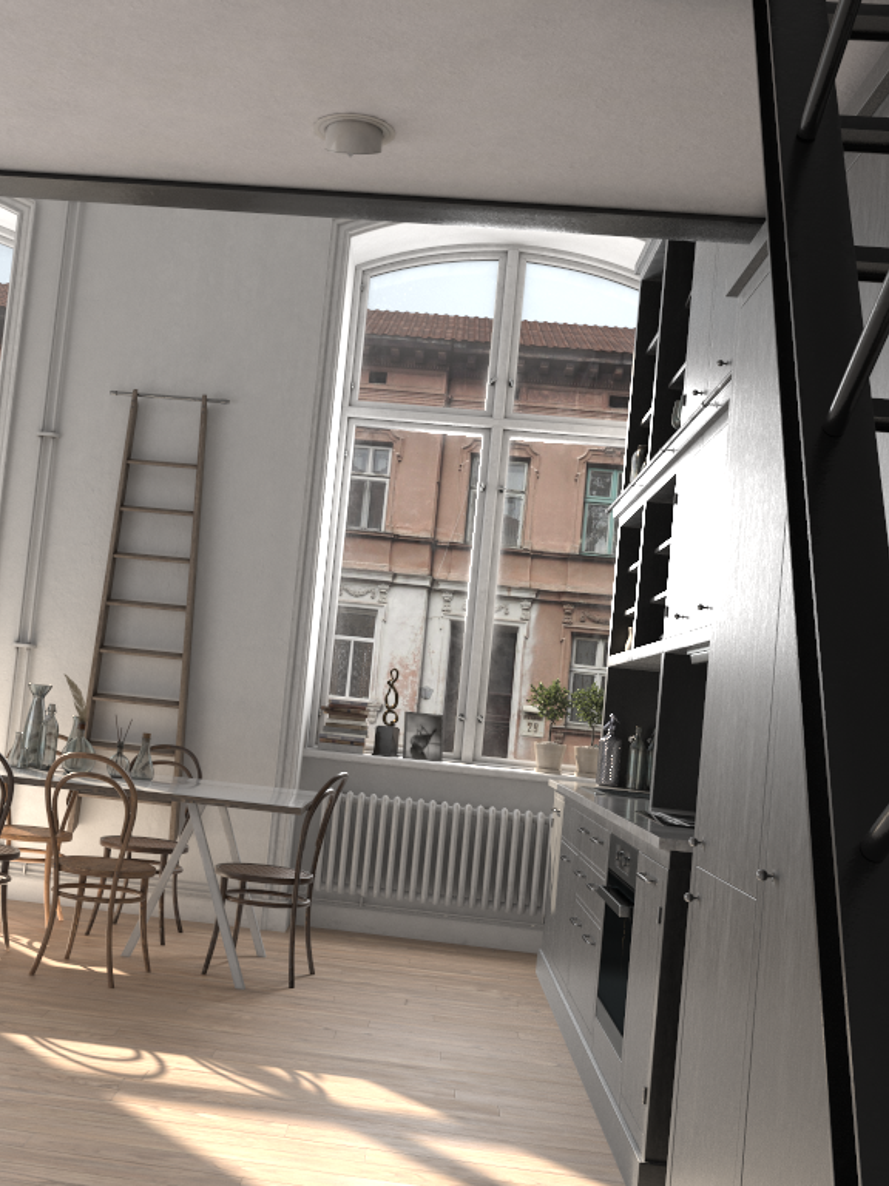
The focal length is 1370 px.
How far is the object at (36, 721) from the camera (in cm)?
639.7
